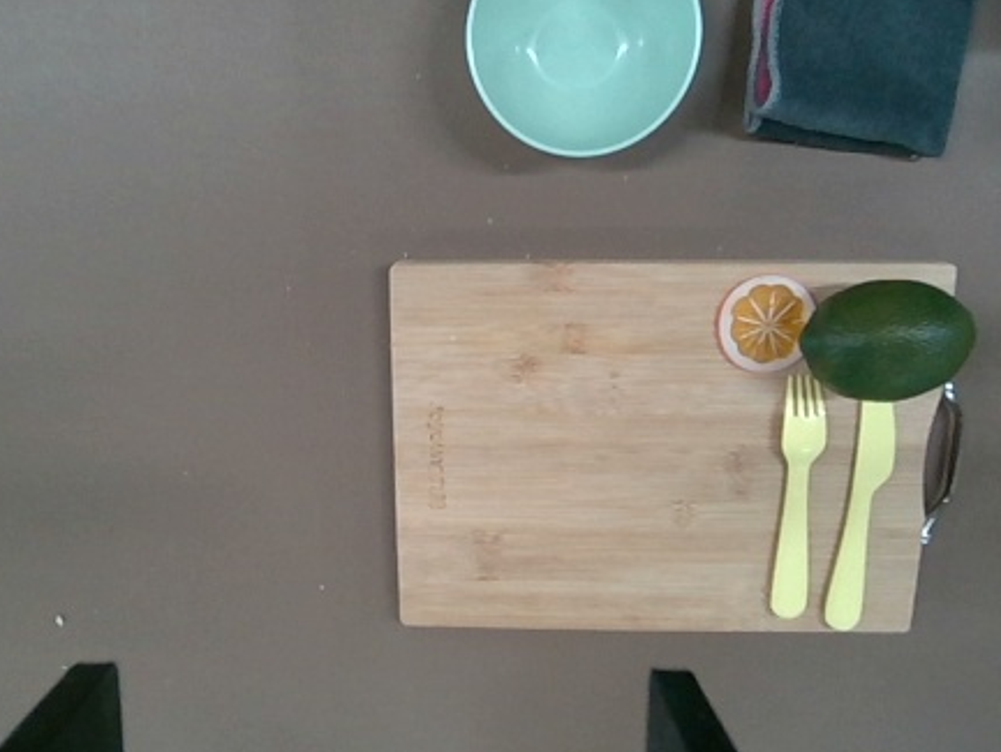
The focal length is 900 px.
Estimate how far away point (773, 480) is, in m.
0.551
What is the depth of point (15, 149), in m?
0.543
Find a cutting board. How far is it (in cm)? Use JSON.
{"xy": [592, 470], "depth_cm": 55.7}
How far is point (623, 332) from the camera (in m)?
0.534
